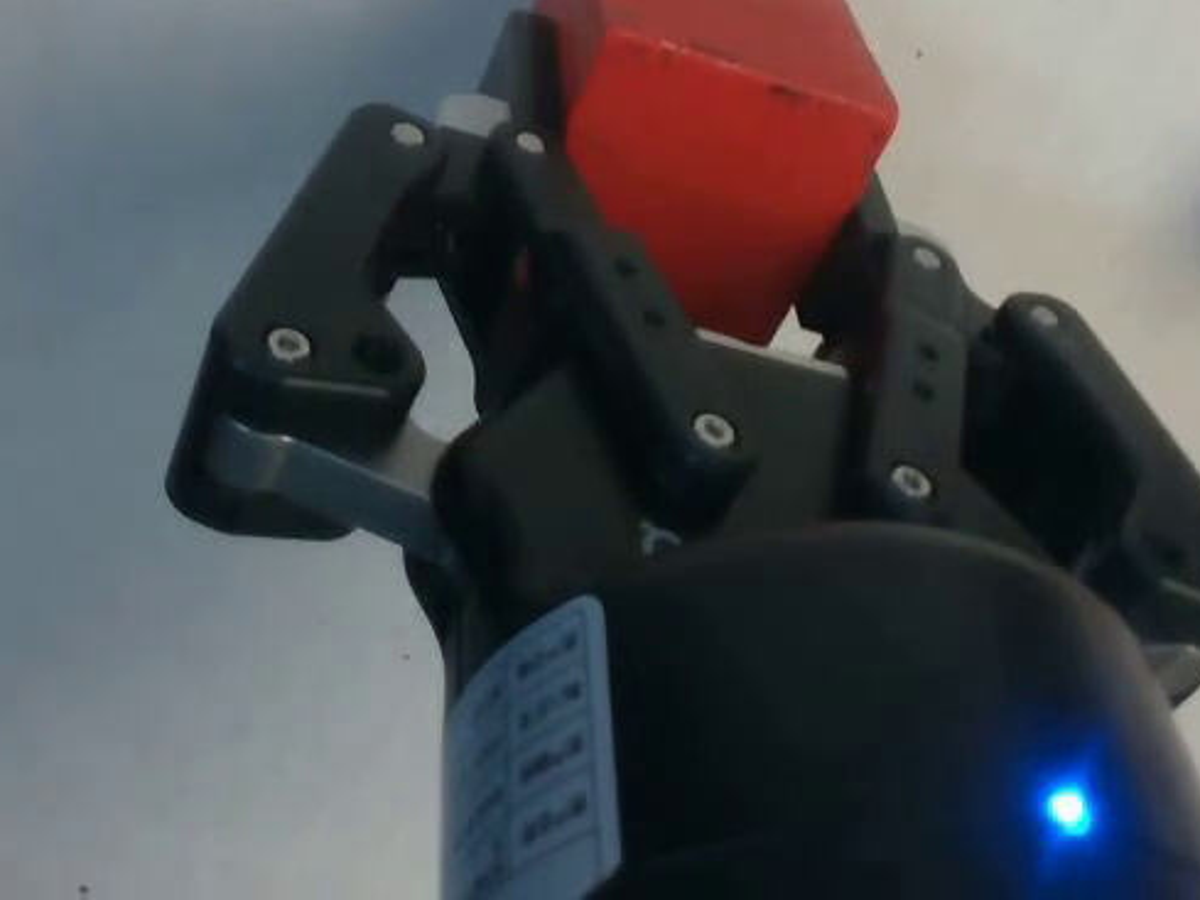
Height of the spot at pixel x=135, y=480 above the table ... 0.0 centimetres
